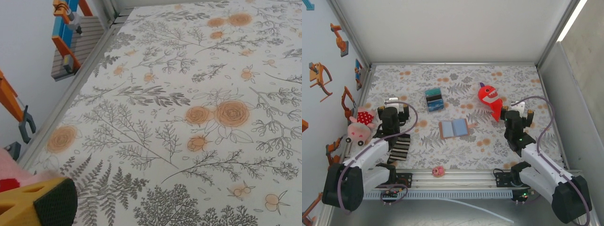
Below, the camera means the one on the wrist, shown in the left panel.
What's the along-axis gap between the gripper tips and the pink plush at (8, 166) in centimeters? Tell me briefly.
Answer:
Roughly 9.9 cm.
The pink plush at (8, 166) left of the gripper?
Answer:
yes
